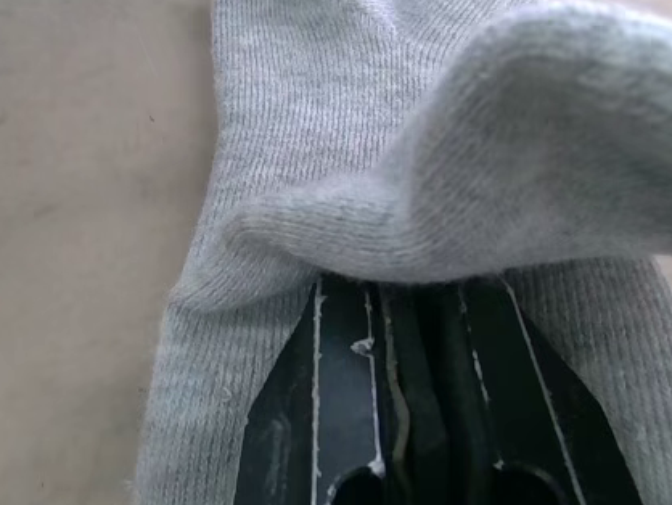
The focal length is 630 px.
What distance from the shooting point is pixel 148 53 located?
0.405 feet

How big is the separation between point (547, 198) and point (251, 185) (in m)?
0.052

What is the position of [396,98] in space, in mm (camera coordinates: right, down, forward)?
(11, -28, 112)

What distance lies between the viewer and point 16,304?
0.301ft

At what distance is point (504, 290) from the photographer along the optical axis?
0.237 ft

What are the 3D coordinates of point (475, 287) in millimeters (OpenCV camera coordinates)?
(16, 4, 71)

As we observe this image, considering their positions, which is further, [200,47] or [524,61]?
[200,47]

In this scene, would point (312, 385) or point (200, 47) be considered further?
point (200, 47)

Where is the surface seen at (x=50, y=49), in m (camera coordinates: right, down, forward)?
(-0.056, -0.040, 0.121)

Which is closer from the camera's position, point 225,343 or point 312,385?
point 312,385

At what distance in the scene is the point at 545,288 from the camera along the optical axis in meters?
0.079

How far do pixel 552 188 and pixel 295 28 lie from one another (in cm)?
7.9

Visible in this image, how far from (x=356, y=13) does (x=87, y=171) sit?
0.059 meters

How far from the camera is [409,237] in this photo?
0.067 metres

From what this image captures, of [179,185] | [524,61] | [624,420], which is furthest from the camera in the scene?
[179,185]

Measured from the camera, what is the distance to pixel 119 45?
12.4cm

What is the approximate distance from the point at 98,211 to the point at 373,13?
6.4cm

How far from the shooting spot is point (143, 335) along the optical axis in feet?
0.297

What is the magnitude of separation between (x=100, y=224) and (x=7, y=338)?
2.2cm

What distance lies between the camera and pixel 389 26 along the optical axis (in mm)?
120

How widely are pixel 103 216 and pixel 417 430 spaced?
6.5 cm

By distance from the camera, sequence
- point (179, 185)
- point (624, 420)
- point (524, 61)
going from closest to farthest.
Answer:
1. point (524, 61)
2. point (624, 420)
3. point (179, 185)

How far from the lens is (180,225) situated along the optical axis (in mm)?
102
